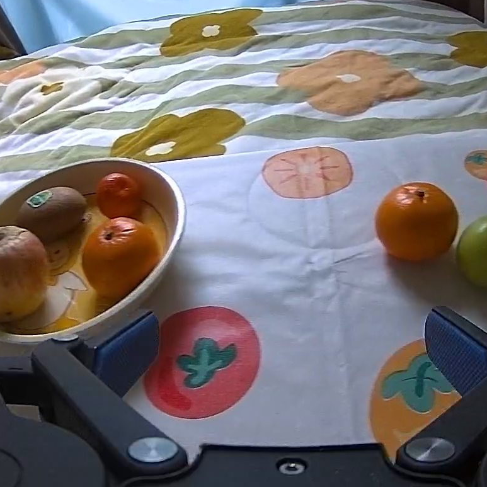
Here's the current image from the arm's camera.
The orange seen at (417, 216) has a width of 2.3 inches.
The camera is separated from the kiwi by 13.4 inches.
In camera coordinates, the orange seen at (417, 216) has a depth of 12.1 inches.
